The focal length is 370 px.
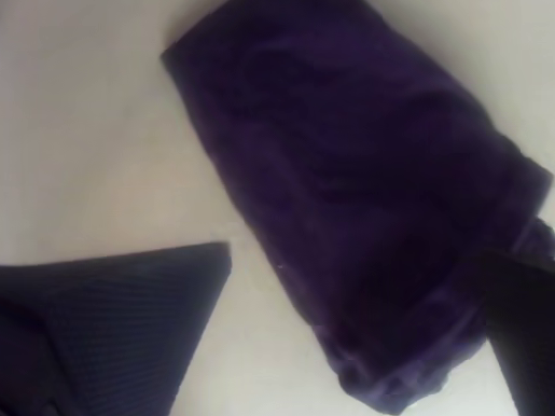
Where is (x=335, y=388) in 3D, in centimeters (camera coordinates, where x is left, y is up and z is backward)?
(-3.5, -12.8, -23.6)

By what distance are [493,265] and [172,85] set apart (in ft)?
0.878

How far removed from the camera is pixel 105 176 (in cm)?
28.1

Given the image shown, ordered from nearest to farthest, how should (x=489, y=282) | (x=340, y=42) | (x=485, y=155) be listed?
(x=489, y=282)
(x=485, y=155)
(x=340, y=42)

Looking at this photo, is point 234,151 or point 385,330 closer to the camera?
point 385,330

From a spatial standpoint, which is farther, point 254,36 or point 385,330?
point 254,36

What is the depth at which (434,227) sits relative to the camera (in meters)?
0.170

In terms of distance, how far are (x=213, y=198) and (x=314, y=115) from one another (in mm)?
101

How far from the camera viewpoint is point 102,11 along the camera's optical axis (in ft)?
0.999

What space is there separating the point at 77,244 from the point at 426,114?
0.923 feet

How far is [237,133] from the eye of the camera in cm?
22.7

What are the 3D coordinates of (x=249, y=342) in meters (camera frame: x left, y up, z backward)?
(0.022, -0.094, -0.250)

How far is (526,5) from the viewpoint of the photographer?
0.786 ft

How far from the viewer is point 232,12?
0.784ft

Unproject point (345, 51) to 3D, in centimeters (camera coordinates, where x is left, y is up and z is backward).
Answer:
(-3.8, 9.1, -19.9)

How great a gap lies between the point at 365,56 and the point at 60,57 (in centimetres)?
30.3

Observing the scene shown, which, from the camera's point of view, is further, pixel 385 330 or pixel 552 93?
pixel 552 93

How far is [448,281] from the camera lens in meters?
0.162

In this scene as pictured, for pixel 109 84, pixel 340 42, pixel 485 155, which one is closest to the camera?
pixel 485 155

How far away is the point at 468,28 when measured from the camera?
0.247m

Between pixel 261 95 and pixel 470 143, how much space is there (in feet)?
0.410

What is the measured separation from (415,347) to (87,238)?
25.4 centimetres

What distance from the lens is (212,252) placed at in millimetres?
102
